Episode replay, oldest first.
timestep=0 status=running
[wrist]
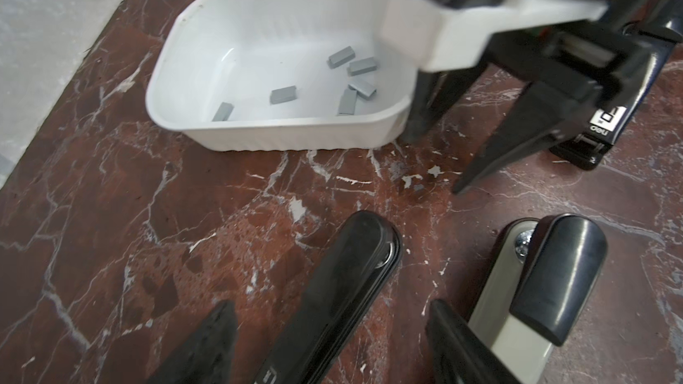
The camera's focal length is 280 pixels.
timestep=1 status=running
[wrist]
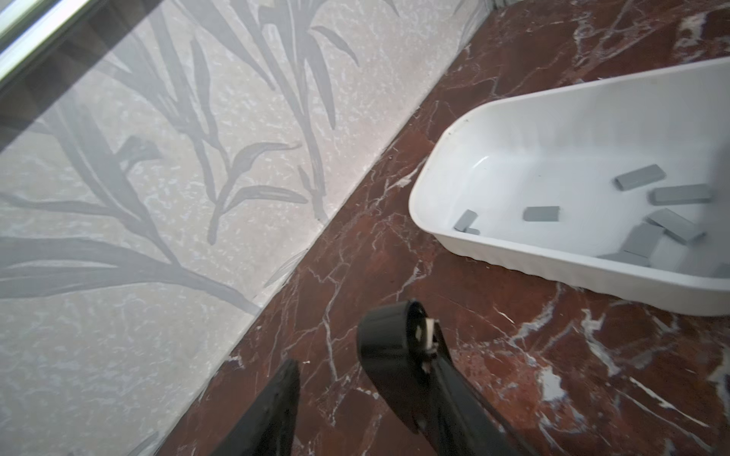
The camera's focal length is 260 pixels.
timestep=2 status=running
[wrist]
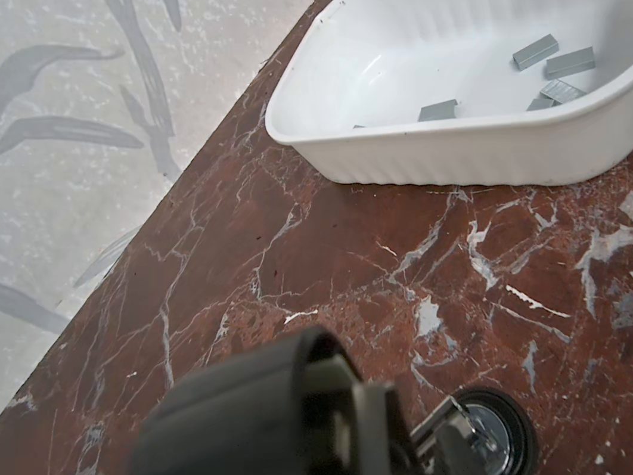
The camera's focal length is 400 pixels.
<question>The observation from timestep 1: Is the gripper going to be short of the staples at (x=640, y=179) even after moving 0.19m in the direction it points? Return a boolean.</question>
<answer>False</answer>
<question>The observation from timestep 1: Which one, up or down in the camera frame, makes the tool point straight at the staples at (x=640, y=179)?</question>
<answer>Up.</answer>
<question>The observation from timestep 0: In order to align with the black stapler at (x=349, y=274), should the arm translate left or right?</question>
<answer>Right.</answer>
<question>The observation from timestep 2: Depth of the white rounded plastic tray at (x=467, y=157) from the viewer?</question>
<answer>0.214m.</answer>
